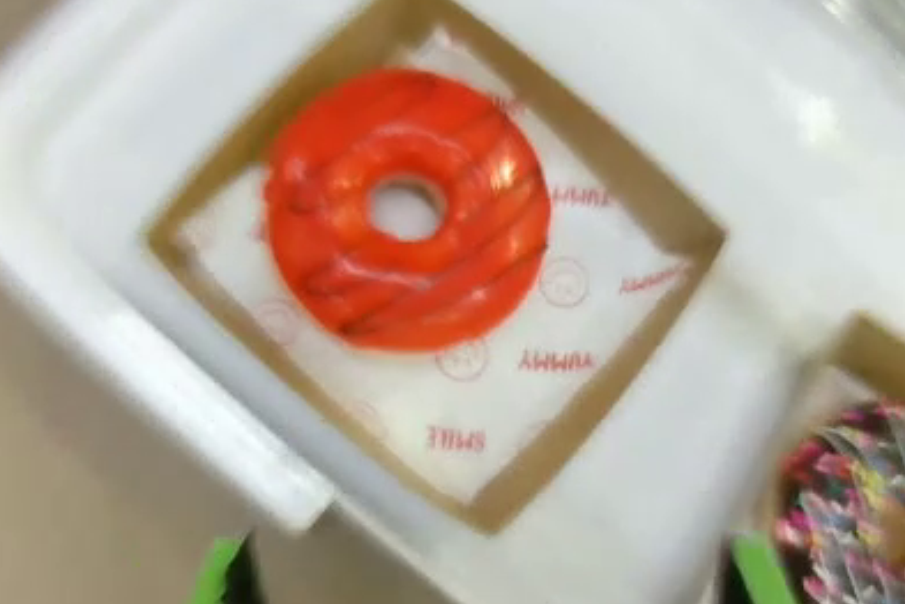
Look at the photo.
width of the cardboard box @ (397, 21) in scene (cm) = 15
proximity winner the white serving tray @ (864, 192) vs the cardboard box @ (397, 21) = cardboard box
